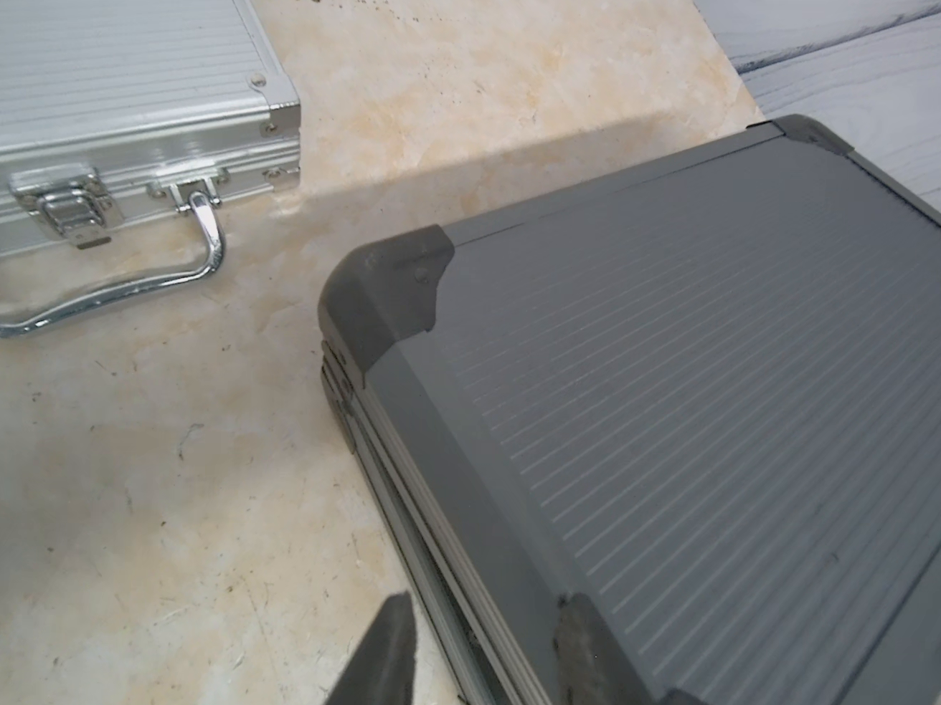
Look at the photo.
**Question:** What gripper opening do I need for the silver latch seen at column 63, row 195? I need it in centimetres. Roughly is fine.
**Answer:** about 3 centimetres

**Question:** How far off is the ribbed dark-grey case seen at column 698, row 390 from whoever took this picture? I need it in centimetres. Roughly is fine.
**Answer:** about 17 centimetres

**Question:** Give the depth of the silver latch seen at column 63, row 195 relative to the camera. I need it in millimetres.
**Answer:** about 196 millimetres

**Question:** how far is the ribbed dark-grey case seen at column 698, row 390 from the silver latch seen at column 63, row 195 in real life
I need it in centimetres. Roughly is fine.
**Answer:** about 26 centimetres

